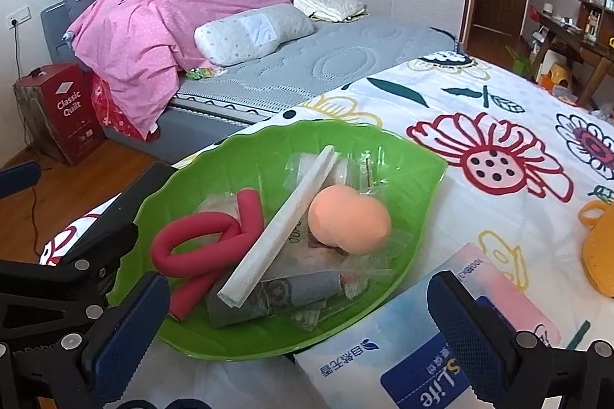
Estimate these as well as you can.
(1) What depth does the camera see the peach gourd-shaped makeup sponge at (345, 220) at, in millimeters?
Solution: About 169 mm.
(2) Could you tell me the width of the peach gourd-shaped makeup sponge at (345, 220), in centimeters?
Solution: About 3.2 cm.
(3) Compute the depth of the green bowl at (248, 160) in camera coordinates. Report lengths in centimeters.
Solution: About 26.0 cm.
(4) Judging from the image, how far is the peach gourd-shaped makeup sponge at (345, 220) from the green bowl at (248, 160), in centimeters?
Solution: About 11.9 cm.
